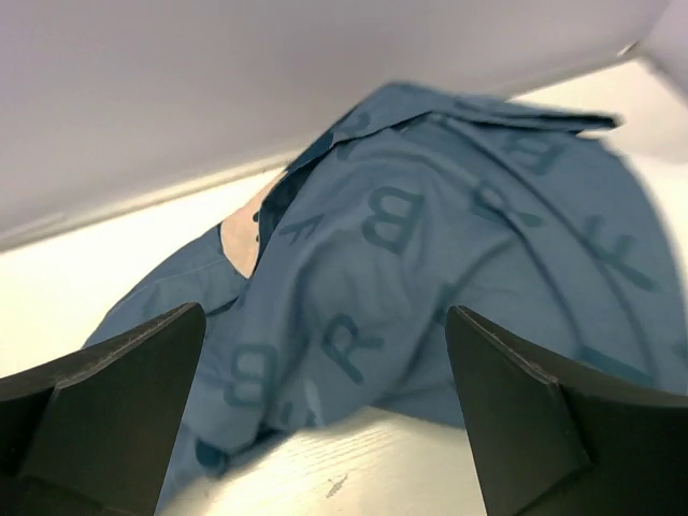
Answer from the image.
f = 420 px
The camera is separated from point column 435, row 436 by 42.6 cm.
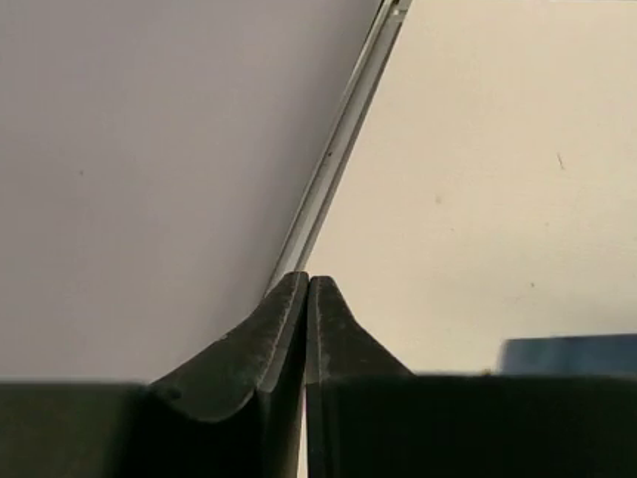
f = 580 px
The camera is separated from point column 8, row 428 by 3.5 cm.
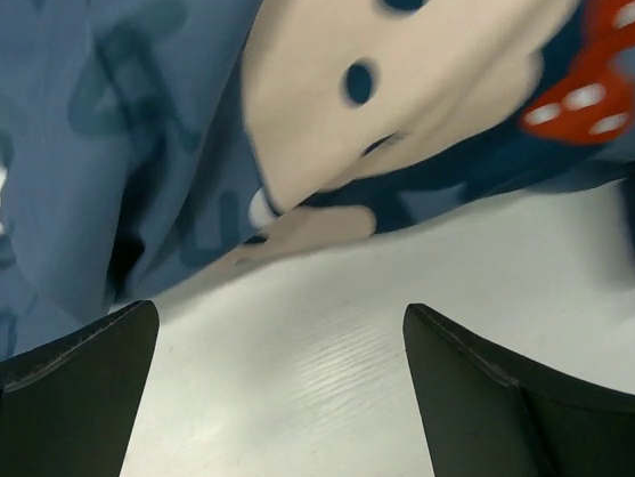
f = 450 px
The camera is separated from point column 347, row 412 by 31.8 cm.
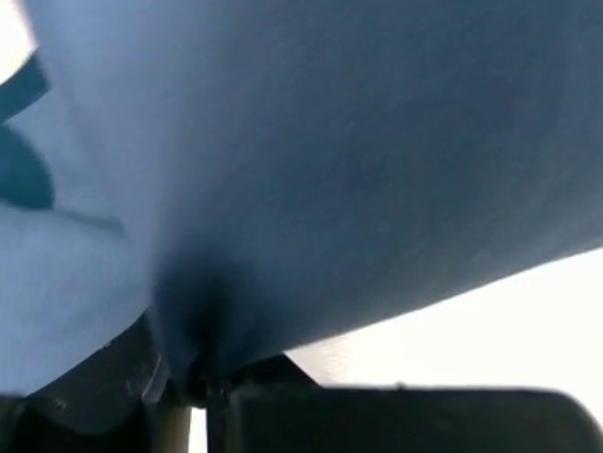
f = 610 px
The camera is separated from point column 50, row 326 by 19.8 cm.
